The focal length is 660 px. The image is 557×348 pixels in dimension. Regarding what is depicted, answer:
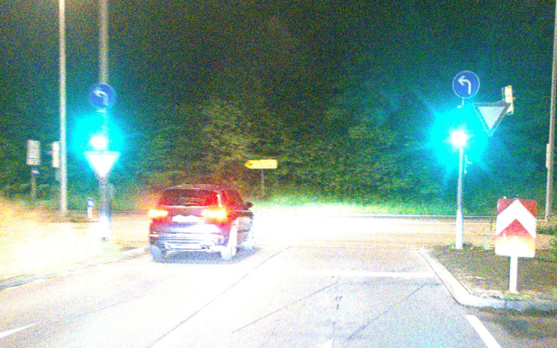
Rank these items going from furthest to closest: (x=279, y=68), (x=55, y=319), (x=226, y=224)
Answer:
(x=279, y=68), (x=226, y=224), (x=55, y=319)

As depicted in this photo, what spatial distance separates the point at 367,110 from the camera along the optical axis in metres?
39.1

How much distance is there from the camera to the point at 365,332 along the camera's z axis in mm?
7178

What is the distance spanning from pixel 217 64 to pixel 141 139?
339 inches

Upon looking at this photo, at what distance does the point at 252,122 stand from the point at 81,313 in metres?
36.2

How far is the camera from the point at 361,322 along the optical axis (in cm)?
769

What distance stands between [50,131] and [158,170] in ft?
25.2

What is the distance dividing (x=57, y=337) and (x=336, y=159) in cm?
3617

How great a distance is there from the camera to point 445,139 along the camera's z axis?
4003 cm

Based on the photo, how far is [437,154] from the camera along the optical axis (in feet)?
128

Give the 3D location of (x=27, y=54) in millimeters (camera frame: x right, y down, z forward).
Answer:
(-19501, -8874, 51123)

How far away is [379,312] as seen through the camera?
839cm

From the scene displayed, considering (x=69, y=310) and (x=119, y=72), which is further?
(x=119, y=72)

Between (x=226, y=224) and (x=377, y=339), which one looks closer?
(x=377, y=339)

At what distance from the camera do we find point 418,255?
605 inches

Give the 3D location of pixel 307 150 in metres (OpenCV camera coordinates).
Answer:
(1.85, -1.42, 42.09)

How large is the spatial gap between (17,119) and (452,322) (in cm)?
4386

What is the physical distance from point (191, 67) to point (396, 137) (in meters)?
15.5

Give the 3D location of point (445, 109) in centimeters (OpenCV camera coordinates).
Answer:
(1009, -371, 4016)

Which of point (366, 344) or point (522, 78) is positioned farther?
point (522, 78)

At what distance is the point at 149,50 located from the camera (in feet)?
153

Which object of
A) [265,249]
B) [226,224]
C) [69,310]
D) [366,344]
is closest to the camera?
[366,344]

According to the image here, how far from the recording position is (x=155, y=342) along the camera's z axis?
6.50 metres
